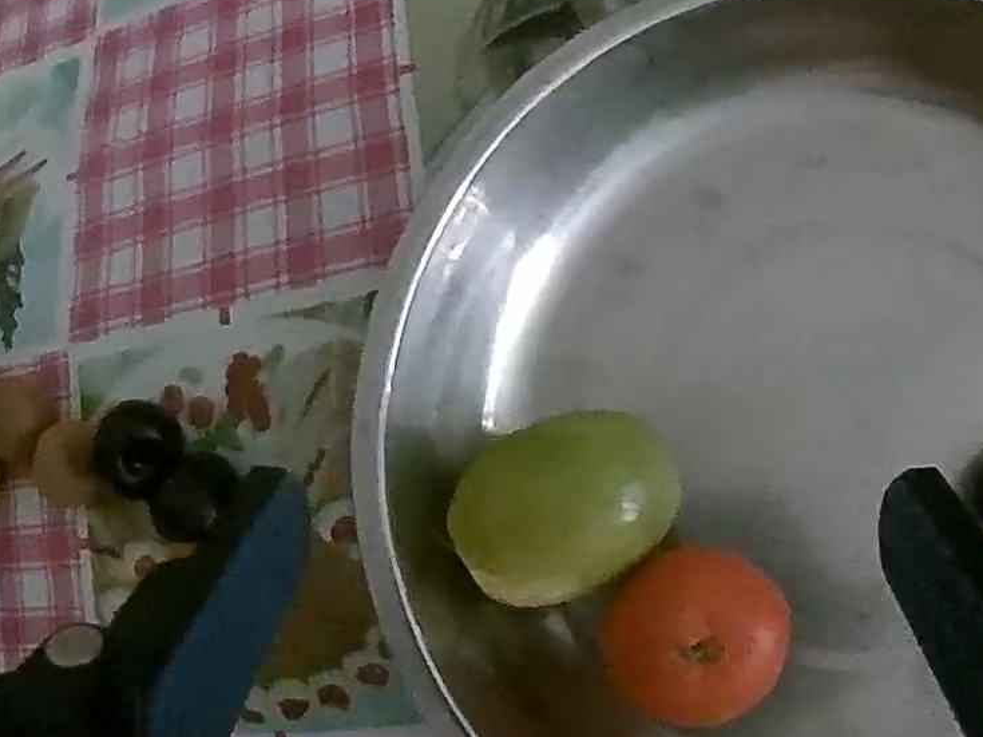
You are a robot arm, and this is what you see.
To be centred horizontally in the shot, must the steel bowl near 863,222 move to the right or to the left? Left.
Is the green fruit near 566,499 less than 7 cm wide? Yes.
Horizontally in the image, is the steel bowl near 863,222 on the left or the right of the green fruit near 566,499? Right.
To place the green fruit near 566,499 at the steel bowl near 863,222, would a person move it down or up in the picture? Up.
